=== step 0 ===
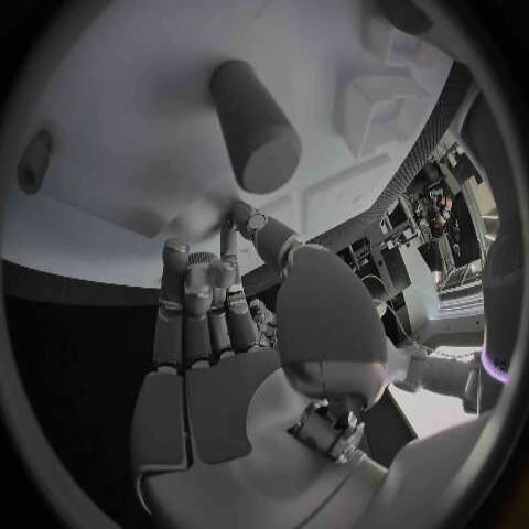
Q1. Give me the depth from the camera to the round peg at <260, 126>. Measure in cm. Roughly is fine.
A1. 2 cm

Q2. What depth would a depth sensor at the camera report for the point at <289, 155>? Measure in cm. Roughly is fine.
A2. 3 cm

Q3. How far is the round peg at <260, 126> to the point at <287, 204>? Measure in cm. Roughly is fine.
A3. 13 cm

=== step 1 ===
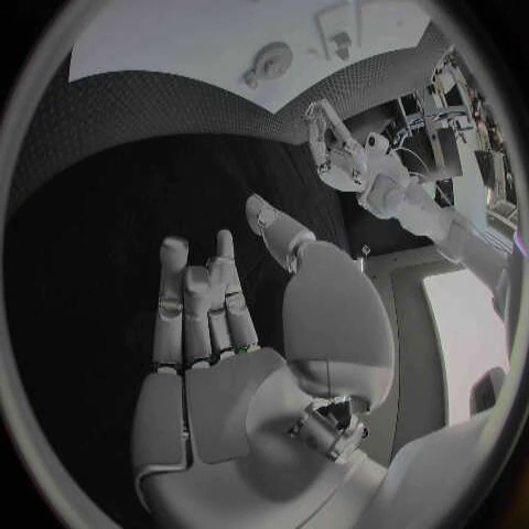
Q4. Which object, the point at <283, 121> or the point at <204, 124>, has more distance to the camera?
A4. the point at <283, 121>

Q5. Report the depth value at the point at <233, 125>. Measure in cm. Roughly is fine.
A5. 29 cm

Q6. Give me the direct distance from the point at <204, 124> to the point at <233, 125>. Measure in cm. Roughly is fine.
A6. 8 cm

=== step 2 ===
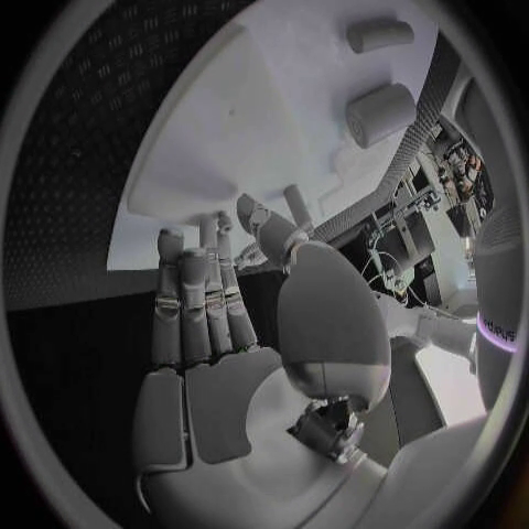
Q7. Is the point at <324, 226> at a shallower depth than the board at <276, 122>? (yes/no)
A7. no

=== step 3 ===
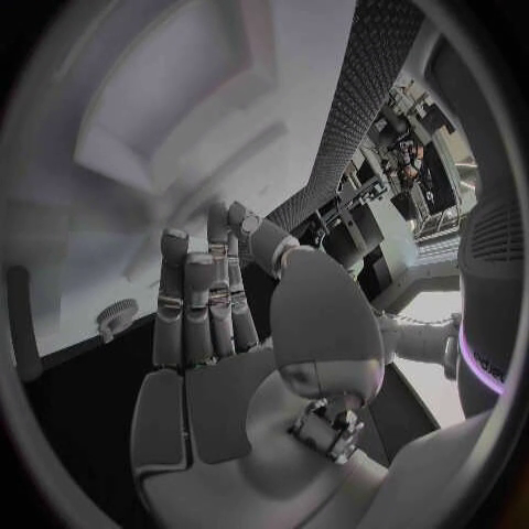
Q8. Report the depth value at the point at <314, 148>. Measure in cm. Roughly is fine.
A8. 15 cm

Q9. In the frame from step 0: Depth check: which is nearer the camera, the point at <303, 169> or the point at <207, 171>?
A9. the point at <207, 171>

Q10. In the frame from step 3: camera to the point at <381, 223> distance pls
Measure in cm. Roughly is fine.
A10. 255 cm

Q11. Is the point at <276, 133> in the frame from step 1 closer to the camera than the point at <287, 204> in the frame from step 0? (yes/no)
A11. no

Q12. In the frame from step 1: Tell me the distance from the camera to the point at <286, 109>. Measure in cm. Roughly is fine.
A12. 31 cm

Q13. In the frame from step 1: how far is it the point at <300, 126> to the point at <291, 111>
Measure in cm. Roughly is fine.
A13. 17 cm

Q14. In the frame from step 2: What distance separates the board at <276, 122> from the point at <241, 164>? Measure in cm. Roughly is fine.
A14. 3 cm

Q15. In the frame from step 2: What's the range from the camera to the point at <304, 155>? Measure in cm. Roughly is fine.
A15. 12 cm

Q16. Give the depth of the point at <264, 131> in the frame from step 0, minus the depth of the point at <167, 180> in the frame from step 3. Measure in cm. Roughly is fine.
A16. -5 cm

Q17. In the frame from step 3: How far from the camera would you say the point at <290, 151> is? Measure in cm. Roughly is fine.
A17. 13 cm

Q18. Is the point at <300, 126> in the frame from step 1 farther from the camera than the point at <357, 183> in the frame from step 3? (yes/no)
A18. no

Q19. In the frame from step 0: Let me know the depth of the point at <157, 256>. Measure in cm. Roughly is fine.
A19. 13 cm

